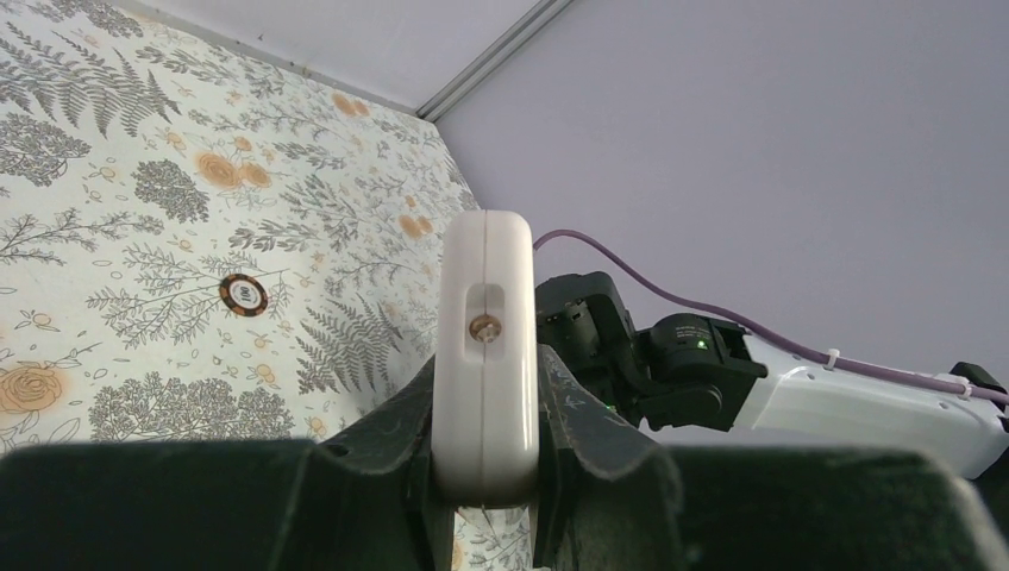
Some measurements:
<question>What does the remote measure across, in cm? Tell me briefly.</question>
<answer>The true width of the remote is 1.7 centimeters.</answer>
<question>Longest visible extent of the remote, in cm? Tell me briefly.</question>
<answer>The true length of the remote, not its pixel size, is 5.2 centimeters.</answer>
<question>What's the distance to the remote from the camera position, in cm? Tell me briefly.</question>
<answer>Relative to the camera, the remote sits at a depth of 8.8 centimeters.</answer>
